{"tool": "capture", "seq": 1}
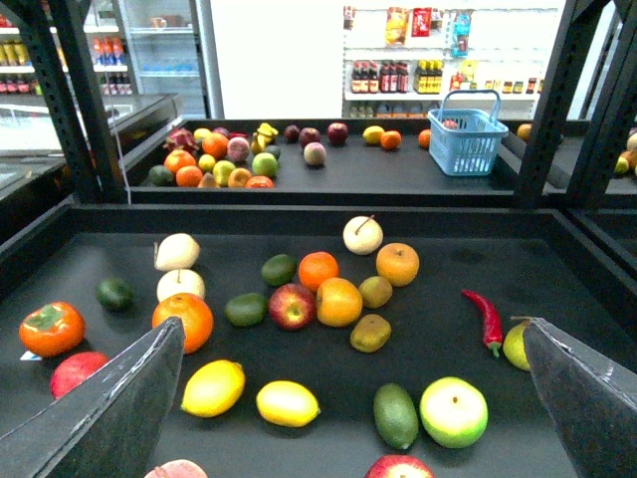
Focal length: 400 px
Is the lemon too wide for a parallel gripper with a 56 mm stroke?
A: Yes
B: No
A
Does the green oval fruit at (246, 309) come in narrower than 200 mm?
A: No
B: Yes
B
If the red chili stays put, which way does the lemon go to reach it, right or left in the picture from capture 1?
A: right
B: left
A
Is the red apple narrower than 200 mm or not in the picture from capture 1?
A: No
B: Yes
B
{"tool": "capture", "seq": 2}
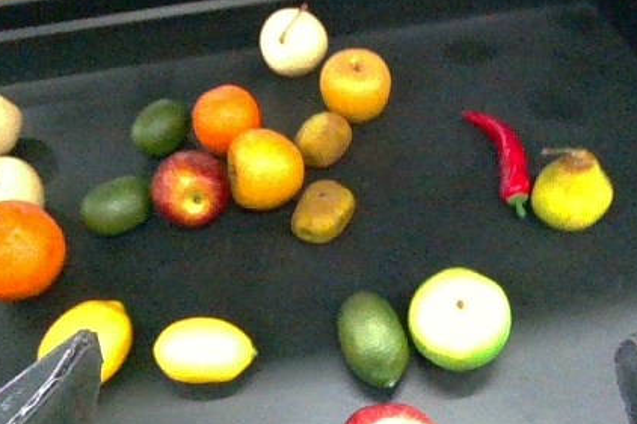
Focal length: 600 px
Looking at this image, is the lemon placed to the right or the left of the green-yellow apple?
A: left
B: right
A
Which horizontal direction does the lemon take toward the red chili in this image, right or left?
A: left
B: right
B
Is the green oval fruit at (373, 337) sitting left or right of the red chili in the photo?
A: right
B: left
B
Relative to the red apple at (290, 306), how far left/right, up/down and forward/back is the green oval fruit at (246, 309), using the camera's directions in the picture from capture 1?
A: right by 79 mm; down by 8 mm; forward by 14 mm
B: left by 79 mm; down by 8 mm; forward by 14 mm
B
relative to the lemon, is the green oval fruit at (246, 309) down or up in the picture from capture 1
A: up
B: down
A
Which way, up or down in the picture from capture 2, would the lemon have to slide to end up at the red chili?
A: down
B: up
B
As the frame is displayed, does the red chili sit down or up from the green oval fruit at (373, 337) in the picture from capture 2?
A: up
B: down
A
